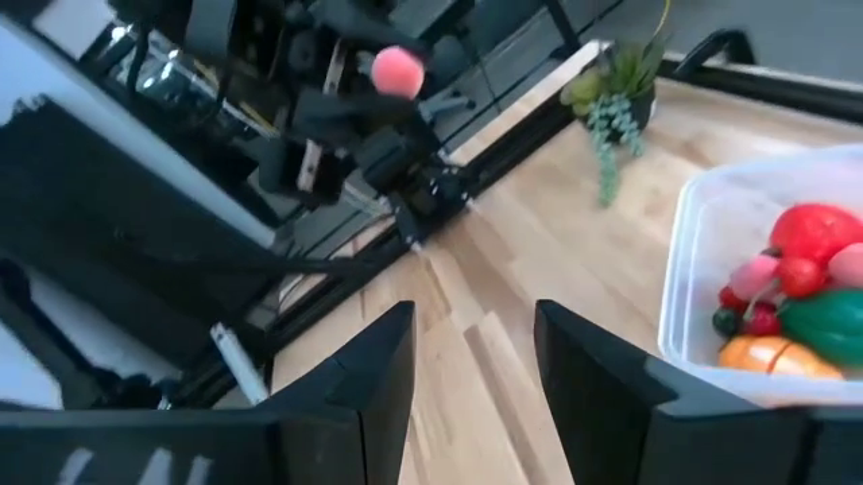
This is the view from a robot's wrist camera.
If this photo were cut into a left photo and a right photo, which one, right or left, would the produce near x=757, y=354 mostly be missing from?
left
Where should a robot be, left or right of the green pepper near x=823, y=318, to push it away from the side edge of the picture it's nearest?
right
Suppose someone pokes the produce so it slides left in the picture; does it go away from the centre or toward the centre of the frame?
toward the centre
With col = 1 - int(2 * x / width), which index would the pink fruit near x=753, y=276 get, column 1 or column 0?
column 0
